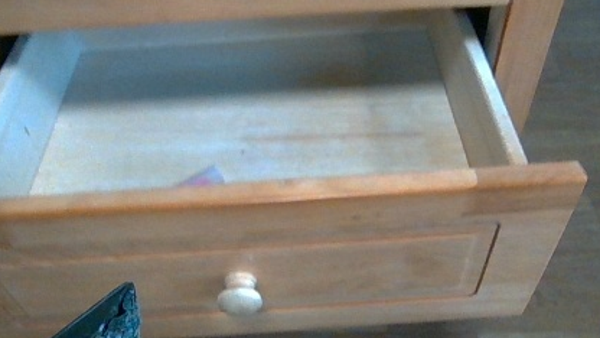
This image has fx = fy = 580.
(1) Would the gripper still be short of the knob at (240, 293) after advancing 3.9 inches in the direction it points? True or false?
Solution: true
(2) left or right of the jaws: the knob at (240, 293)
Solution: left
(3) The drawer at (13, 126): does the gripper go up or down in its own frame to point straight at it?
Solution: down
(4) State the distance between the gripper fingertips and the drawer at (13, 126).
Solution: 38.0 centimetres
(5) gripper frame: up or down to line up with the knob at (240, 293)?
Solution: down
